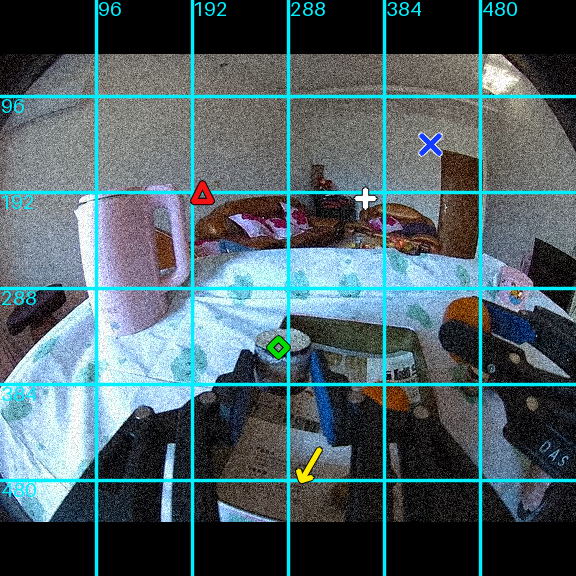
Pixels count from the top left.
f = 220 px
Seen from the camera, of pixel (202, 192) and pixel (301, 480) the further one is pixel (202, 192).
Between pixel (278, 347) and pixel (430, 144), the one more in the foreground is pixel (278, 347).
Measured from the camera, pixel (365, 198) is 144.0 inches away.
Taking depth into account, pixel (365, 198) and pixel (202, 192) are 117.2 inches apart.
